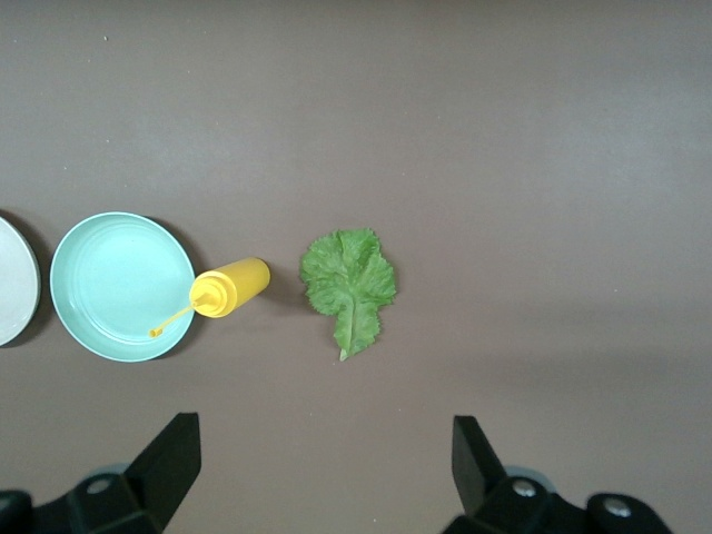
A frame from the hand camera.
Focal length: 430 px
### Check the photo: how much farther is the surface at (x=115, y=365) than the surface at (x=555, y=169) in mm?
81 millimeters

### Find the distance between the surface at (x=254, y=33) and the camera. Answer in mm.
526 millimeters

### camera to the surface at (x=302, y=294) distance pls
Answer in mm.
567 millimeters

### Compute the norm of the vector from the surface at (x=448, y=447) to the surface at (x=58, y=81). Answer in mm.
705 millimeters

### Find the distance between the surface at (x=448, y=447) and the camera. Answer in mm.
581 millimeters

